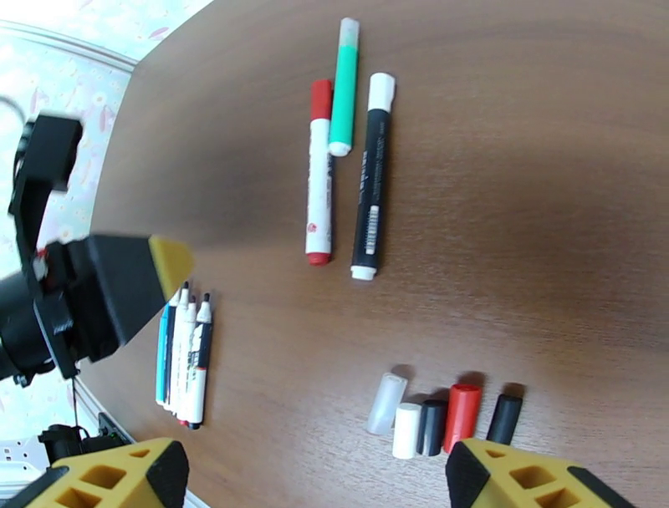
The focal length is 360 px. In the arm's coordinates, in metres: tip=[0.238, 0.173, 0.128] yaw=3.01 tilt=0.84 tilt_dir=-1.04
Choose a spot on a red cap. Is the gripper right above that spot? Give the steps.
Red cap: at (321, 100)
Spot straight below the gripper: (447, 390)
Gap right in the picture ≈ -0.072 m
Gap up in the picture ≈ 0.204 m
Picture right, in the arm's axes = (cos(yaw), sin(yaw)) = (cos(3.01), sin(3.01)) = (-0.991, 0.131)
Picture up, in the arm's axes = (-sin(yaw), cos(yaw)) = (-0.131, -0.991)
Move = gap right × picture right + gap up × picture up = -0.072 × (-0.991, 0.131) + 0.204 × (-0.131, -0.991) = (0.045, -0.212) m
Target = tip + move = (0.238, 0.173) + (0.045, -0.212) = (0.283, -0.039) m
Length of the move = √(0.045² + (-0.212)²) = 0.217 m
Lined up (within 0.02 m)? 0.217 ≥ 0.02, so no
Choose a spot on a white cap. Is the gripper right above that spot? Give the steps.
White cap: at (381, 92)
Spot straight below the gripper: (447, 390)
Gap right in the picture ≈ -0.023 m
Gap up in the picture ≈ 0.193 m
Picture right, in the arm's axes = (cos(yaw), sin(yaw)) = (cos(3.01), sin(3.01)) = (-0.991, 0.131)
Picture up, in the arm's axes = (-sin(yaw), cos(yaw)) = (-0.131, -0.991)
Move = gap right × picture right + gap up × picture up = -0.023 × (-0.991, 0.131) + 0.193 × (-0.131, -0.991) = (-0.002, -0.194) m
Target = tip + move = (0.238, 0.173) + (-0.002, -0.194) = (0.236, -0.021) m
Length of the move = √((-0.002)² + (-0.194)²) = 0.194 m
Lined up (within 0.02 m)? 0.194 ≥ 0.02, so no
